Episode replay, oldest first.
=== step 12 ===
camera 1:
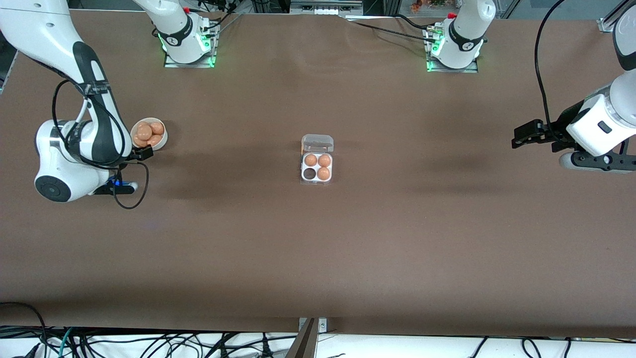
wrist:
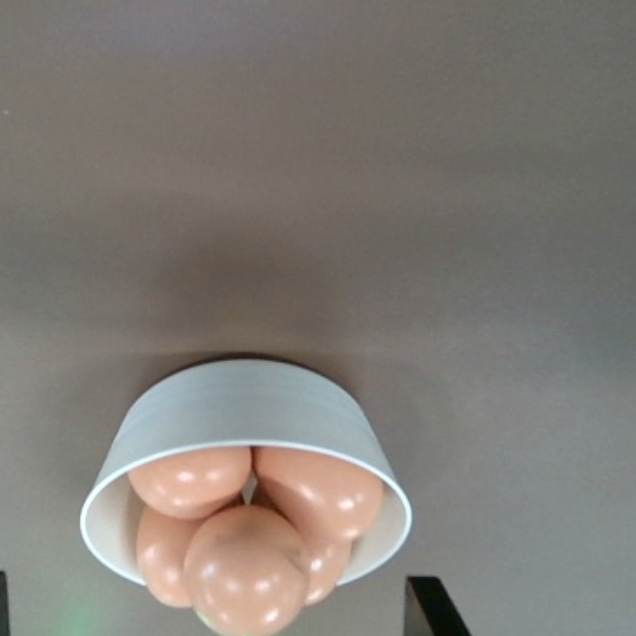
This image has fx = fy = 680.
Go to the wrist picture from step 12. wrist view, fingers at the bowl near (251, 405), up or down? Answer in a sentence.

For the fingers to point right at the bowl near (251, 405), the wrist-cam view says move up.

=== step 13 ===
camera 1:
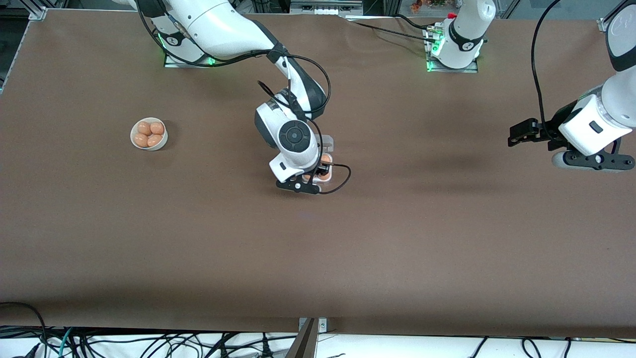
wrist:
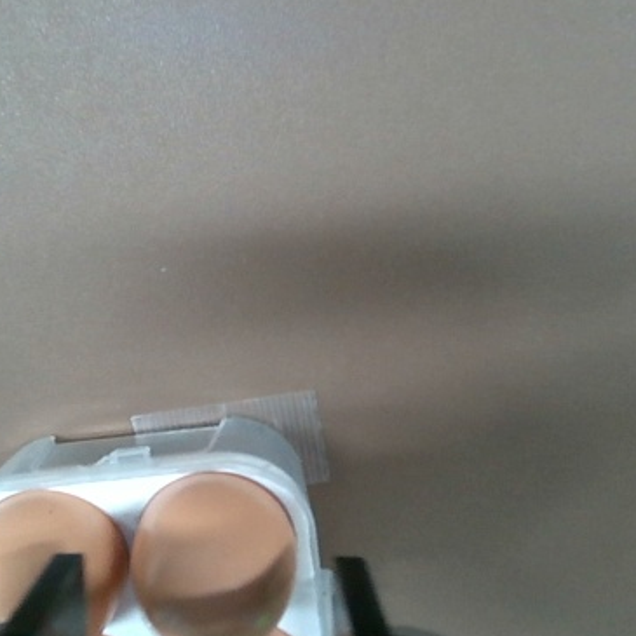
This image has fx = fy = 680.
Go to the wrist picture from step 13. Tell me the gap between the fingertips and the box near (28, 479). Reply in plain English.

Straight-line range from the fingertips to the box near (28, 479): 2.3 inches.

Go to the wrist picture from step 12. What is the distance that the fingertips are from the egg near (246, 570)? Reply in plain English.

Straight-line range from the fingertips to the egg near (246, 570): 1.8 inches.

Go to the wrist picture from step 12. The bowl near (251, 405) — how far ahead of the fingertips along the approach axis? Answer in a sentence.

The forward distance from the fingertips along the gripper's pointing direction to the bowl near (251, 405) is 2.1 inches.

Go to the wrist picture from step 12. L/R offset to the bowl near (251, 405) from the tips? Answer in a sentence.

The left/right displacement of the bowl near (251, 405) relative to the tool tip is 0.4 inches to the right.

